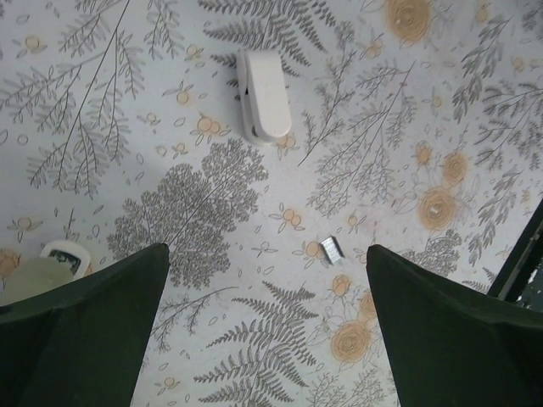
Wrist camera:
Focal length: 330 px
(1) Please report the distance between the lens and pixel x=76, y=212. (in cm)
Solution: 22.7 centimetres
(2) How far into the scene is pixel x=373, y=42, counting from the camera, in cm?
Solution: 27.0 centimetres
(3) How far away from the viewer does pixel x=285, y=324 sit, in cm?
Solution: 28.1 centimetres
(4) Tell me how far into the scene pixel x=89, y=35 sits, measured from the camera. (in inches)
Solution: 8.5 inches
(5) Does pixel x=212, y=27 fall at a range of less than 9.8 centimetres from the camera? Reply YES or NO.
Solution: NO
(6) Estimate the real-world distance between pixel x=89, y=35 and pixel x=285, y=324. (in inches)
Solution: 10.2 inches
